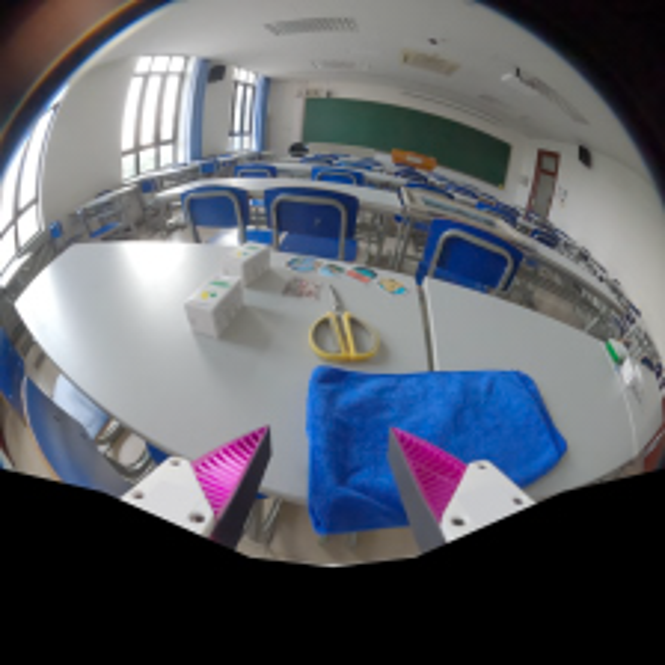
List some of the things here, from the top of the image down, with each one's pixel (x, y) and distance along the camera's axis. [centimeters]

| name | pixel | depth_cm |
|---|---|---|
| green chalkboard | [458, 146] | 467.2 |
| blue chair | [322, 173] | 164.4 |
| blue chair | [212, 203] | 94.5 |
| blue chair | [307, 221] | 97.4 |
| blue chair | [467, 256] | 83.1 |
| white box | [247, 262] | 36.3 |
| colorful sticker | [304, 265] | 44.8 |
| colorful sticker | [363, 274] | 44.4 |
| colorful sticker | [393, 286] | 42.4 |
| colorful sticker | [295, 286] | 39.3 |
| white box | [212, 307] | 26.7 |
| yellow-handled scissors | [342, 322] | 32.8 |
| blue towel | [503, 420] | 22.3 |

